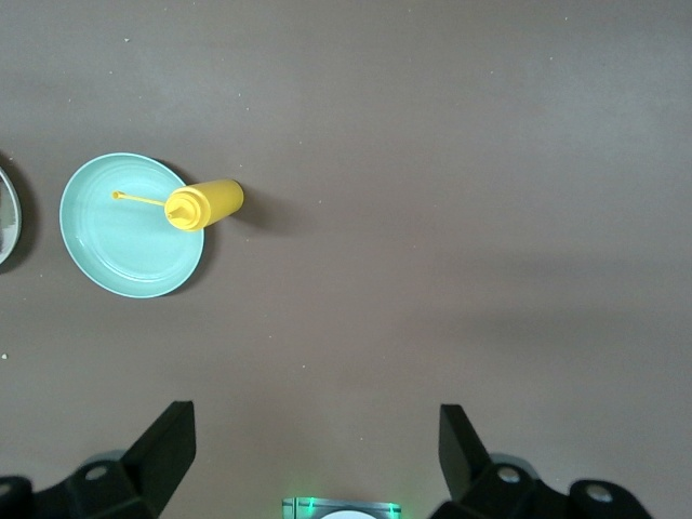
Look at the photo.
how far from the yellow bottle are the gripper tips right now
About 32.3 cm

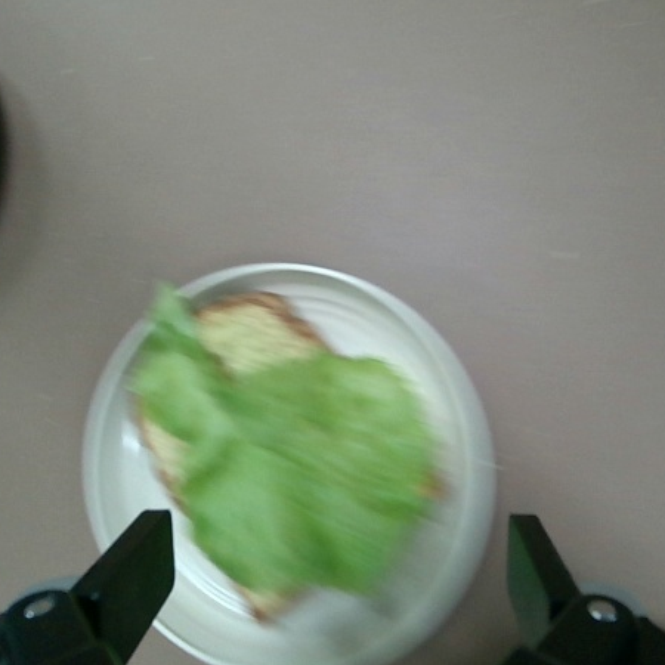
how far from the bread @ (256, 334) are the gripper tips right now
About 14.1 cm

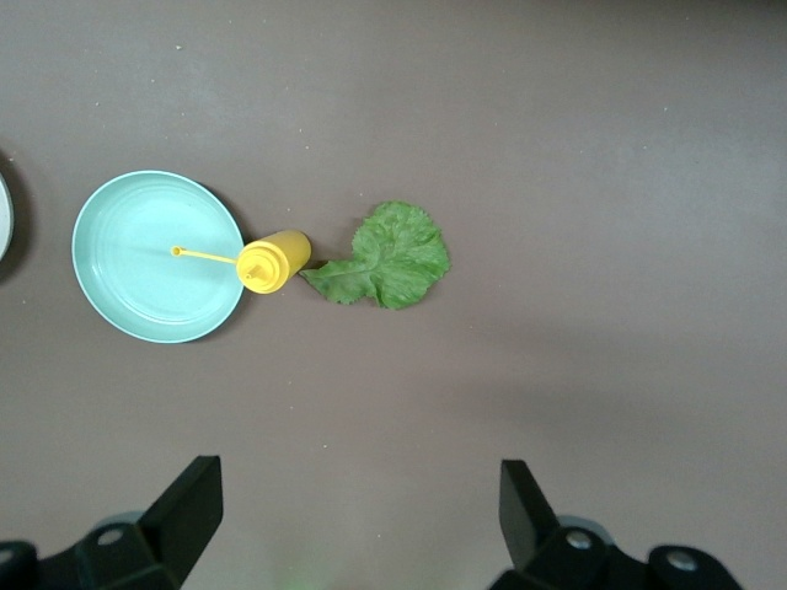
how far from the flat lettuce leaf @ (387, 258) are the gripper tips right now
About 39.9 cm

